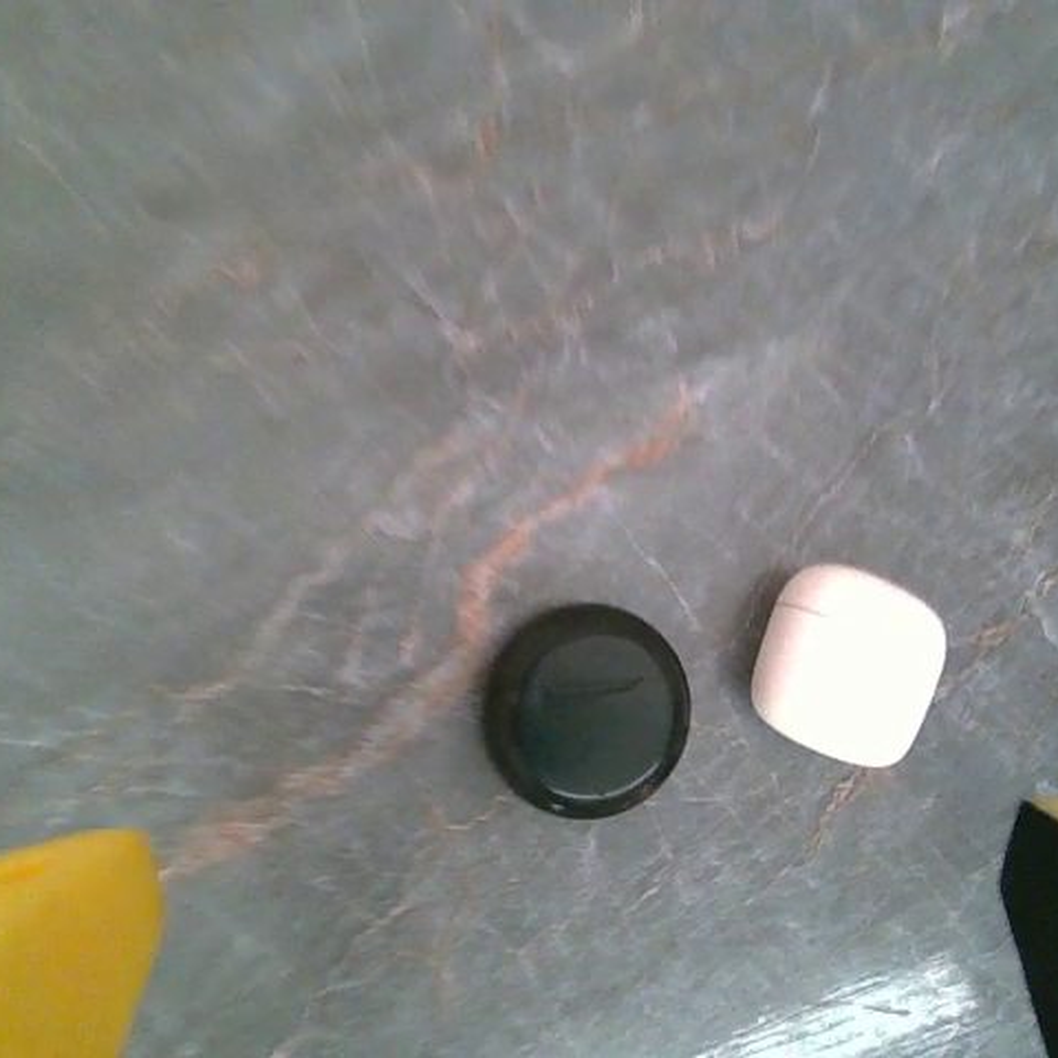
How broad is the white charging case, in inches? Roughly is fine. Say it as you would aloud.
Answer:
two inches
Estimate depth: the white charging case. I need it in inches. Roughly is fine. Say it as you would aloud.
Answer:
eight inches
